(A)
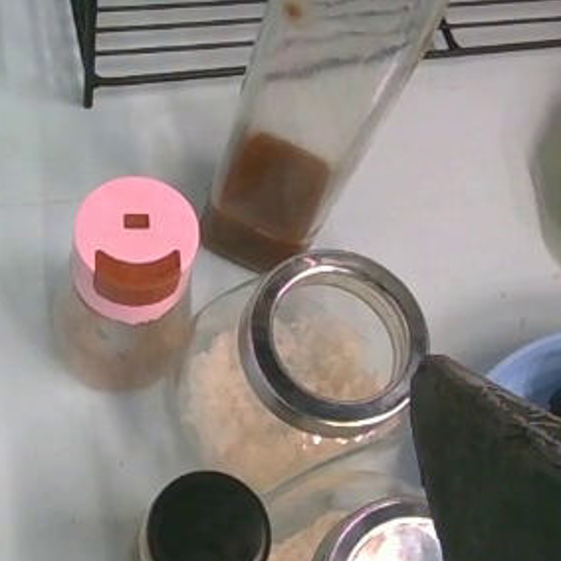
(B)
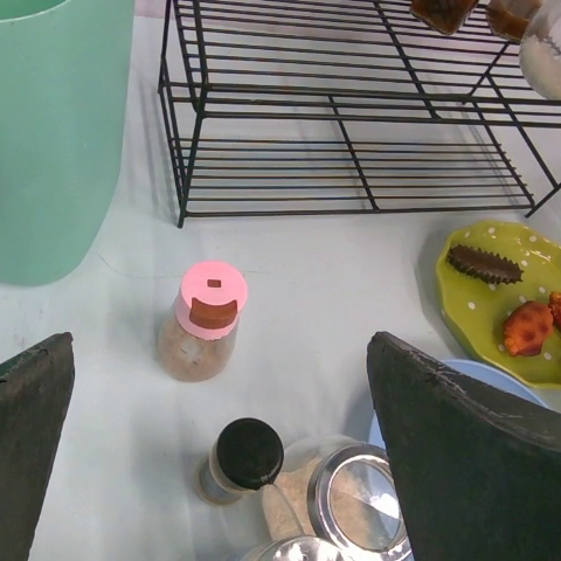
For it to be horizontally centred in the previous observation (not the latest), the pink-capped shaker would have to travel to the right.
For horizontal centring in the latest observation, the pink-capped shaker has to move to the right.
